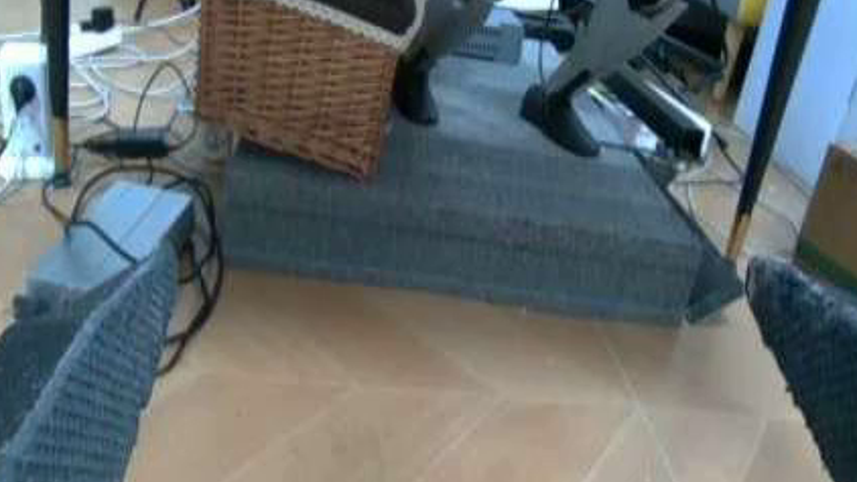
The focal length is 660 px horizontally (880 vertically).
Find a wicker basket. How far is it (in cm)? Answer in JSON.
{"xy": [295, 76], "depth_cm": 98.7}
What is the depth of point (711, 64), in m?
2.160
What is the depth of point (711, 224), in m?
1.423
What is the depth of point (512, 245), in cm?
103.9
